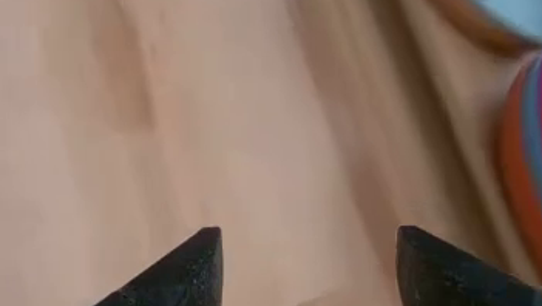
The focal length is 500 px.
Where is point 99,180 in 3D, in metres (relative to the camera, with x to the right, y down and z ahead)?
(-0.078, 0.012, 0.228)

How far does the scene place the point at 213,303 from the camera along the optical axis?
0.091 metres

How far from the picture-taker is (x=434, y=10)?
0.337 metres

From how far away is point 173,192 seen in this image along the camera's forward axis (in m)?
0.244

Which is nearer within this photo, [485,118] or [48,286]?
[48,286]

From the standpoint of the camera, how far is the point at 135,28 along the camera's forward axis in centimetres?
26.9

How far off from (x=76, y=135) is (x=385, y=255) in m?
0.184

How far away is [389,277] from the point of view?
29.3cm

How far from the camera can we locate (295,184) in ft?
0.929

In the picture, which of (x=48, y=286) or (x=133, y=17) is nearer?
(x=48, y=286)

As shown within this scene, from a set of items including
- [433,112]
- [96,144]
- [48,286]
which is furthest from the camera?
[433,112]

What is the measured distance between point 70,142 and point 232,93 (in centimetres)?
9.4

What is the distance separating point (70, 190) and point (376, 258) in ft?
0.566

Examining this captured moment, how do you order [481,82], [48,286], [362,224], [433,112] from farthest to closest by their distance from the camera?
1. [433,112]
2. [481,82]
3. [362,224]
4. [48,286]

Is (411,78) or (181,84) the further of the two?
(411,78)

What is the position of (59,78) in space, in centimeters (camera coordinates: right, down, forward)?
(-10.0, -3.6, 23.7)

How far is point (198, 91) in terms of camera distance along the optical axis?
0.897 ft

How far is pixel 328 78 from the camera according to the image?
32.8 cm

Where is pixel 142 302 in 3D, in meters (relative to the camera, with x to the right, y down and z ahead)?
(-0.018, 0.021, 0.070)

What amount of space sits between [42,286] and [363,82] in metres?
0.236

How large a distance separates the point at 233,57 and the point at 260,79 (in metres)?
0.020

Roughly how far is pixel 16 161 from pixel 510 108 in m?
0.266

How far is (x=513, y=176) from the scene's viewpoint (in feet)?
0.928
